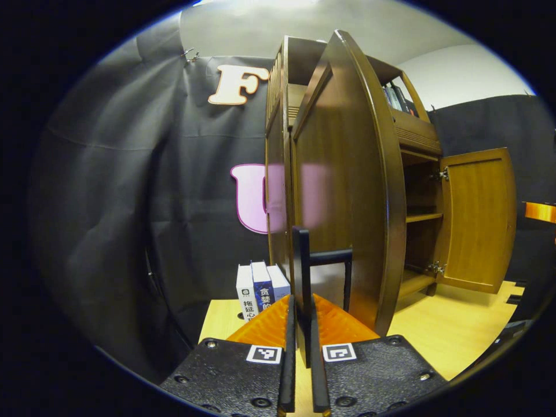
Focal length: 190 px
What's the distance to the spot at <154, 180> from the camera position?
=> 0.473 m.
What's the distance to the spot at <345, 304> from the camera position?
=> 0.126 m.
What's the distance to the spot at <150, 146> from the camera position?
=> 0.409 m.
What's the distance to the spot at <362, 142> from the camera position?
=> 0.110 m.
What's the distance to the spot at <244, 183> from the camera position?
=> 0.661 m.
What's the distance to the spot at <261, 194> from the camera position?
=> 0.675 m.
